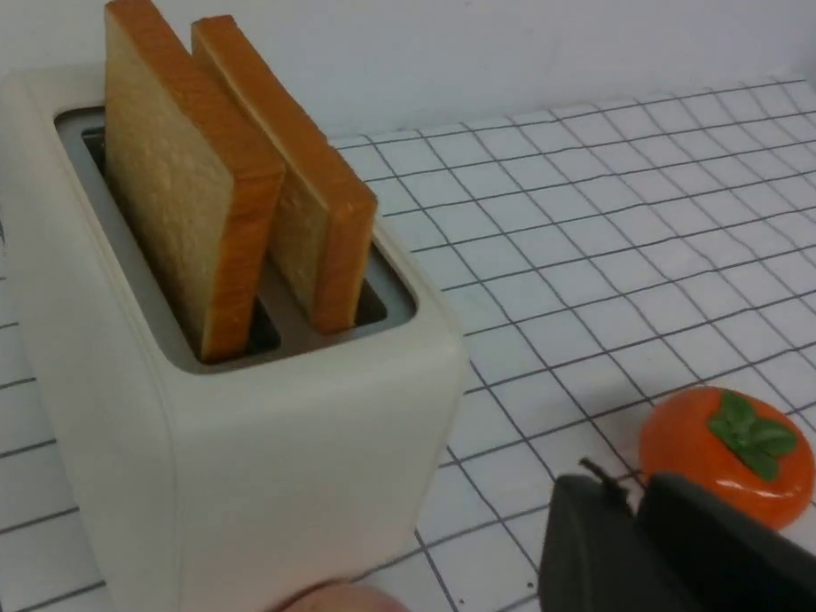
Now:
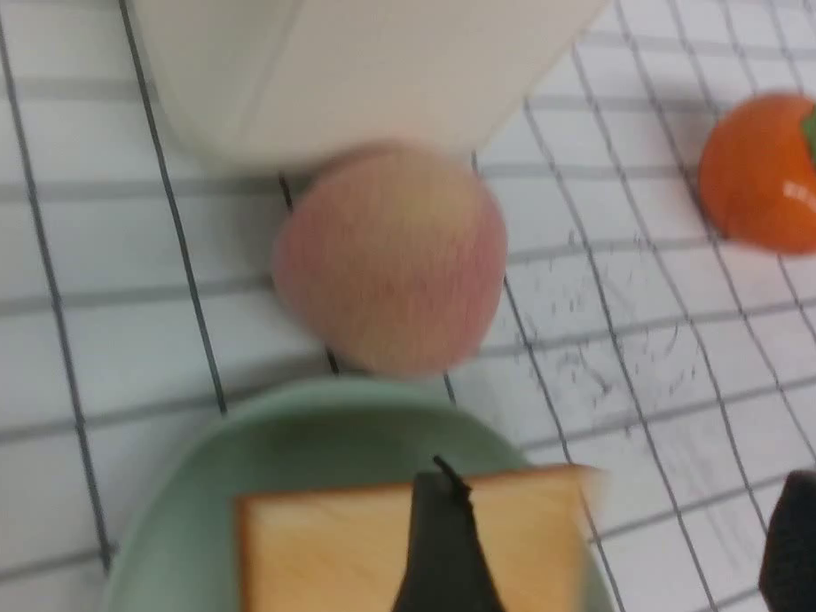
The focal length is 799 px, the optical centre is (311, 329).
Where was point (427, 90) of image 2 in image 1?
[316, 544]
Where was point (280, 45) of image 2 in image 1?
[171, 567]
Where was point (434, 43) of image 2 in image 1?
[298, 521]
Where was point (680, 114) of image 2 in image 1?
[615, 418]
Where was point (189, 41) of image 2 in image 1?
[121, 550]
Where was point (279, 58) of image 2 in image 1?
[174, 574]
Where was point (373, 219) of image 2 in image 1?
out of view
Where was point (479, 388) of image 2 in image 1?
out of view
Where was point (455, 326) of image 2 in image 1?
out of view
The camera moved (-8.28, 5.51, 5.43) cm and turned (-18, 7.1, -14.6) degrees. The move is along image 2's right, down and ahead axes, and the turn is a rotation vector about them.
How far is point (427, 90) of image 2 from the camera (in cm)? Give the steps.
Same point in image 1: (316, 544)
Lens distortion: small
Corrected for the turn = (316, 544) rotated by (18, -7.1, 14.6) degrees = (197, 273)
Parallax in x = 197 - 427 = -230 px
Pixels from centre = 197 - 311 = -114 px
Depth = (focal length × move right - pixels from centre × move ahead) / parallax = (799 × (-8.28) - (-114) × 5.43) / (-230) = (-6615.72 - (-619.02)) / (-230) = -5996.7 / (-230) = 26.1 cm
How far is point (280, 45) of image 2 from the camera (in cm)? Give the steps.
Same point in image 1: (171, 567)
Lens distortion: small
Corrected for the turn = (171, 567) rotated by (18, -7.1, 14.6) degrees = (49, 260)
Parallax in x = 49 - 280 = -231 px
Pixels from centre = 49 - 311 = -262 px
Depth = (focal length × move right - pixels from centre × move ahead) / parallax = (799 × (-8.28) - (-262) × 5.43) / (-231) = (-6615.72 - (-1422.66)) / (-231) = -5193.06 / (-231) = 22.5 cm
